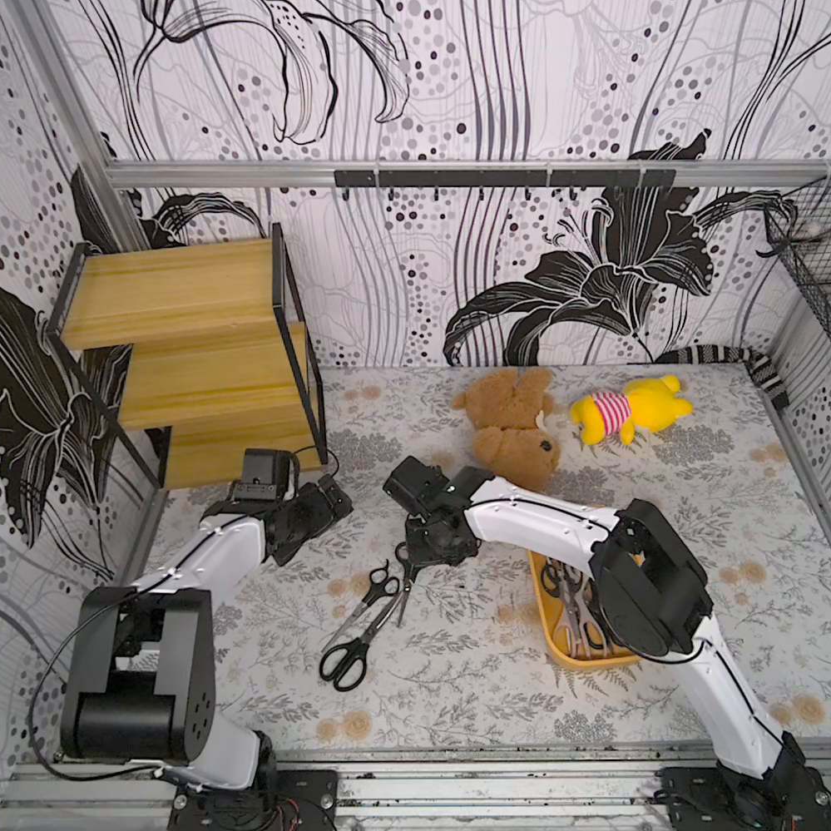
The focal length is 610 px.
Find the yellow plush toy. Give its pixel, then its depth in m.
(596, 417), 1.073 m
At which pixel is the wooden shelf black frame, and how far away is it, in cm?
(220, 384), 98.8 cm
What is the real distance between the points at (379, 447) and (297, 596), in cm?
30.5
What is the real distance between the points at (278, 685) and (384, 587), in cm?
20.1
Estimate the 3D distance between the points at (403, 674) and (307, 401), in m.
0.431
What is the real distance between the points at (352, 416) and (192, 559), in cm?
63.0
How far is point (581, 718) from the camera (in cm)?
81.8
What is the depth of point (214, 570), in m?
0.546
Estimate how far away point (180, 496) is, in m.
1.055
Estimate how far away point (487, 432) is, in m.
1.012
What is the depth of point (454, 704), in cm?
83.1
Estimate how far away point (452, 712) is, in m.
0.824
